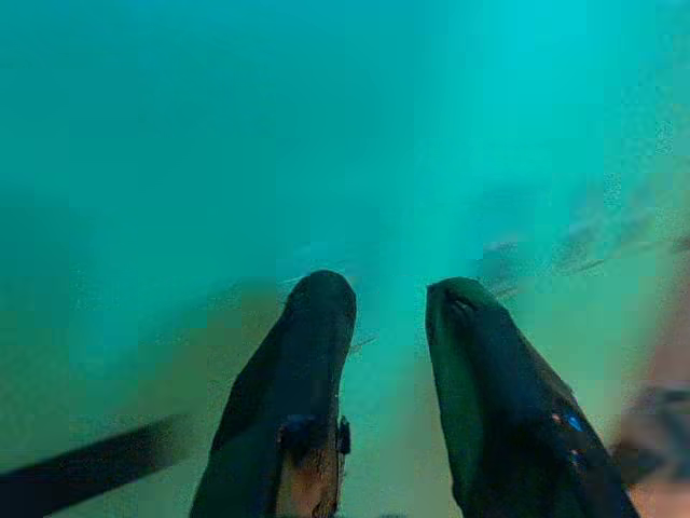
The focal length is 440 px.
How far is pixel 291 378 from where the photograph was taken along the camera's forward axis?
6.7 cm

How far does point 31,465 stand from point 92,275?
0.053m

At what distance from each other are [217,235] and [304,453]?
0.062 metres

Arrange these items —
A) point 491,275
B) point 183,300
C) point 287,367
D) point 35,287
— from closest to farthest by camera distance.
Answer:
point 287,367
point 35,287
point 183,300
point 491,275

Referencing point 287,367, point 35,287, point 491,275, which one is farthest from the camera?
point 491,275

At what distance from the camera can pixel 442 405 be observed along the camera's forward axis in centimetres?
8.5

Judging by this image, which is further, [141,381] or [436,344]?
[141,381]

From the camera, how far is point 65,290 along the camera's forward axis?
9.3cm

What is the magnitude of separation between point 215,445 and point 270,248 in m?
0.061

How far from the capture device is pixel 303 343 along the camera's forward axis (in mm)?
73

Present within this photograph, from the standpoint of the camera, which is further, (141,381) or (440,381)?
(141,381)

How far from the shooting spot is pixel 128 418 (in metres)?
0.116

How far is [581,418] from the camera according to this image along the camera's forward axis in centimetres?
6.4

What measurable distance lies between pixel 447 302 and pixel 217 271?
2.32 inches

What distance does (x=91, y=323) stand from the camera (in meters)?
0.099

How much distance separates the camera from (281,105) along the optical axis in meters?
0.104

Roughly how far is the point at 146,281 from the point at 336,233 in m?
0.053

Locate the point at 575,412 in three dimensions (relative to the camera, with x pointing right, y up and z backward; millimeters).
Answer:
(33, -22, -63)

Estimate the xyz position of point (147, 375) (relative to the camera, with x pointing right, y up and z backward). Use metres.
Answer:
(-0.052, -0.030, -0.113)

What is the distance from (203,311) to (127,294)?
0.063 ft

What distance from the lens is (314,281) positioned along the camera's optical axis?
0.095 m

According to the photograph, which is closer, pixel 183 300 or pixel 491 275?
pixel 183 300

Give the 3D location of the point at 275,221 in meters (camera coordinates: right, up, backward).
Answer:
(-0.019, 0.010, -0.115)
